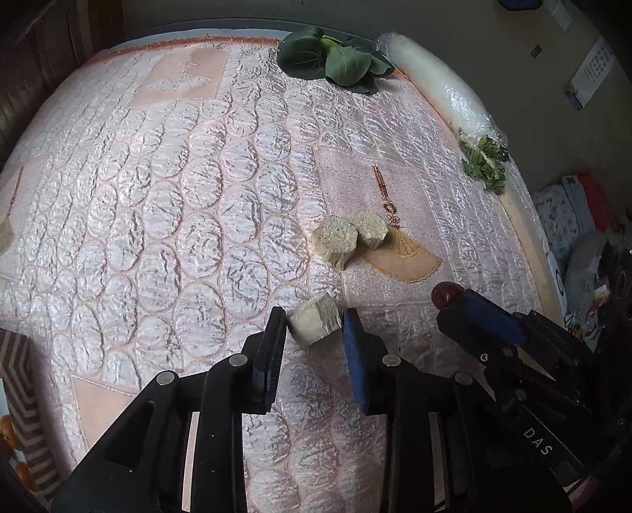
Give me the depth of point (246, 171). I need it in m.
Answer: ~0.163 metres
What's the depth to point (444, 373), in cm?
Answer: ~14.9 centimetres
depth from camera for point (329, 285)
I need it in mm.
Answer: ~151 millimetres
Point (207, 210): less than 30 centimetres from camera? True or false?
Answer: true
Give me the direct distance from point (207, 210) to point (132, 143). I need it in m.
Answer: ~0.106 metres
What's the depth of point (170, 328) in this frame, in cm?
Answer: ~11.6 centimetres
